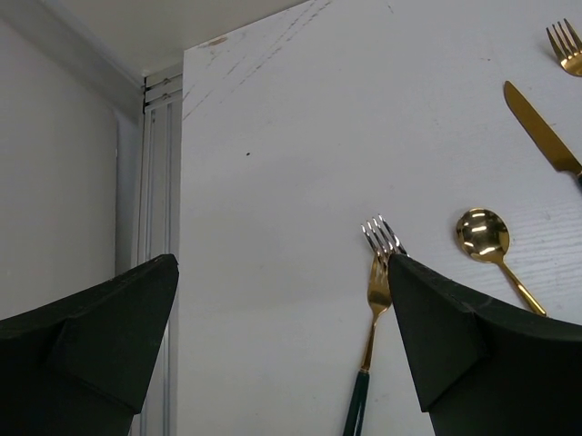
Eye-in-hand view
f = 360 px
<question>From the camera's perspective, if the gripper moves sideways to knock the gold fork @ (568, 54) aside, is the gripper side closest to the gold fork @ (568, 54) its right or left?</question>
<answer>Right</answer>
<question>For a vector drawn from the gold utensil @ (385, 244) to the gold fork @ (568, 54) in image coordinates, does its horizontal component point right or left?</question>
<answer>Right</answer>
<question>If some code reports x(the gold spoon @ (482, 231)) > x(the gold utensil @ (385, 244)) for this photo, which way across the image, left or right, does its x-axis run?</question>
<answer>Right</answer>
